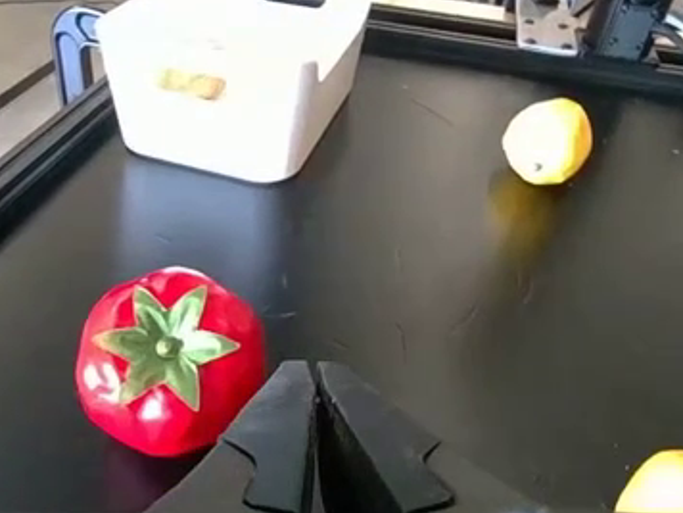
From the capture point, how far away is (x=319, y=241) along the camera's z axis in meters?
0.356

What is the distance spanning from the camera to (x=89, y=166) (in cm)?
39.1

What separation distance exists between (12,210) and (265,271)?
156 millimetres

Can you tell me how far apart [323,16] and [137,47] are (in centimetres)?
19.4

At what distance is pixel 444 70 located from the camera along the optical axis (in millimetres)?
563

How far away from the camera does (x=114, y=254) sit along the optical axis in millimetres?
326

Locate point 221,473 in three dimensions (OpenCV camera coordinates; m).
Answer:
(-0.013, 0.023, 0.064)

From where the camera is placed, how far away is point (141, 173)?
391 millimetres

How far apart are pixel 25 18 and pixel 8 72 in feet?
2.069

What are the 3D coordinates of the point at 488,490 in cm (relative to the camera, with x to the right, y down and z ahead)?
(1.5, 2.4, 6.5)

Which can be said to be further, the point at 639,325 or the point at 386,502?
the point at 639,325

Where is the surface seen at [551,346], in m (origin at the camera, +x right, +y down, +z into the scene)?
(0.100, 0.044, 0.312)

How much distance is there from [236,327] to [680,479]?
6.06 inches

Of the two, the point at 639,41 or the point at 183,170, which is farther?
the point at 639,41

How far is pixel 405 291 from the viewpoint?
0.332 meters

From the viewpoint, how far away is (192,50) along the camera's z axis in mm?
349

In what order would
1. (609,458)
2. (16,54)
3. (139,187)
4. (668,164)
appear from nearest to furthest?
(609,458) < (139,187) < (668,164) < (16,54)

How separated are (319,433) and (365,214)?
297mm

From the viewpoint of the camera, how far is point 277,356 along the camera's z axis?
286 mm

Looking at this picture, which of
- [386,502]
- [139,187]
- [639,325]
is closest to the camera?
[386,502]

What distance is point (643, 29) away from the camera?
0.552m

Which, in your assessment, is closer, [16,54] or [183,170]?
[183,170]

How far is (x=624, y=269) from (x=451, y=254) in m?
0.096
